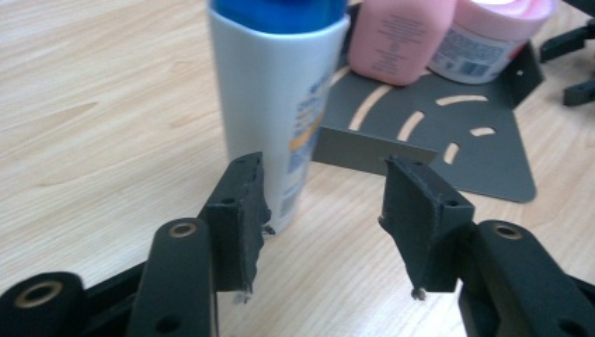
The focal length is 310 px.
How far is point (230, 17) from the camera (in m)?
0.074
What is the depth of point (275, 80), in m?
0.086
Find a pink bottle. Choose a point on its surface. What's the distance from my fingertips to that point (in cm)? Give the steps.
Where the fingertips would meet: at (323, 189), depth ≈ 11.4 cm
Pink bottle: at (402, 25), depth ≈ 23.0 cm
Forward = object depth - fingertip depth = 23.0 - 11.4 = 11.6 cm
Right of the fingertips ≈ 7.0 cm
Down from the fingertips ≈ -11.6 cm
Total distance = √(forward² + right² + down²) = √(11.6² + 7.0² + (-11.6)²) = 17.8 cm
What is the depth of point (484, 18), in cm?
24.4
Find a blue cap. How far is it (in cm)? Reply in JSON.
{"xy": [278, 17], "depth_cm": 7.3}
